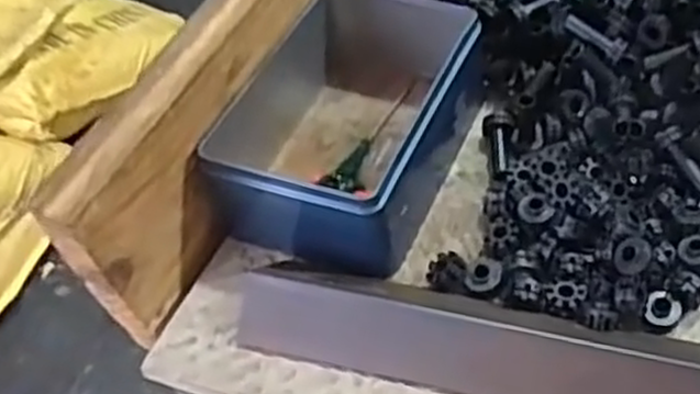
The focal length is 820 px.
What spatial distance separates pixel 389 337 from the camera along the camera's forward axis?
38.7 centimetres

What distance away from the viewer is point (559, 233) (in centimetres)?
39.1

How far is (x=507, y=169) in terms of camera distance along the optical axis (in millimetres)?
441

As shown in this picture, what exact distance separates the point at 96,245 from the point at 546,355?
19.6 cm

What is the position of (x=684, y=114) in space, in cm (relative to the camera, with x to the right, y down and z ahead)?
(17.9, -4.5, 41.8)

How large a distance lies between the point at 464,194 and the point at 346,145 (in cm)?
7.4

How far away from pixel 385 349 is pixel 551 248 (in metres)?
0.093

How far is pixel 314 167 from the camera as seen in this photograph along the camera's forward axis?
0.473 meters

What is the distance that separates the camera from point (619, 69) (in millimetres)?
442

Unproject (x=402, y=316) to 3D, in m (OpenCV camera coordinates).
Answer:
(0.026, 0.056, 0.386)

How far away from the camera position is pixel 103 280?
0.386 m

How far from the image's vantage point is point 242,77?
43.4 cm

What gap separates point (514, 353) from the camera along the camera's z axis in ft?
1.204

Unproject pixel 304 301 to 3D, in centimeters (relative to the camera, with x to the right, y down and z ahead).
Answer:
(-1.9, 4.9, 40.1)

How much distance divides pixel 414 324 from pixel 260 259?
9.8 cm

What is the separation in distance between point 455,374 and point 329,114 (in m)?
0.189

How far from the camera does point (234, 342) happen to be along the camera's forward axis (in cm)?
41.3

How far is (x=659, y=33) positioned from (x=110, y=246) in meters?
0.299
